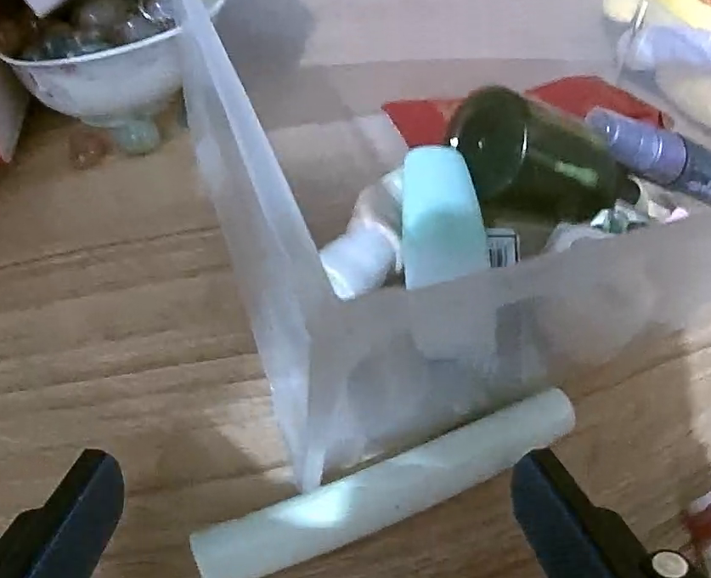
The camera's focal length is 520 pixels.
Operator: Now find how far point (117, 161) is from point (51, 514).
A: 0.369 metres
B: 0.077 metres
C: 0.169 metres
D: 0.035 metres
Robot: C
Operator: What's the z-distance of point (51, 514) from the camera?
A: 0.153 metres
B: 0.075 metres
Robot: B
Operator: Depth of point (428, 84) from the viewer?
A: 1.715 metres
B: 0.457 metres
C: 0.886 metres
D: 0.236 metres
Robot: D
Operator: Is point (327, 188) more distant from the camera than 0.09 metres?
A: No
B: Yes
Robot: B
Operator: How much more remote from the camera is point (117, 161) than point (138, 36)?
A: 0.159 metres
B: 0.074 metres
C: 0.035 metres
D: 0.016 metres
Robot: C
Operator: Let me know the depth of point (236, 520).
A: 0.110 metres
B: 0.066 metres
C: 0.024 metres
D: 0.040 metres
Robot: A
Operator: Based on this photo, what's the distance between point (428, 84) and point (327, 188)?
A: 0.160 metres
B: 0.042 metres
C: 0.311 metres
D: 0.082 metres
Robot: D
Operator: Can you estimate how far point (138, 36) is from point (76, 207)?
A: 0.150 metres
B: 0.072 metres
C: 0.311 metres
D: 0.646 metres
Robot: B
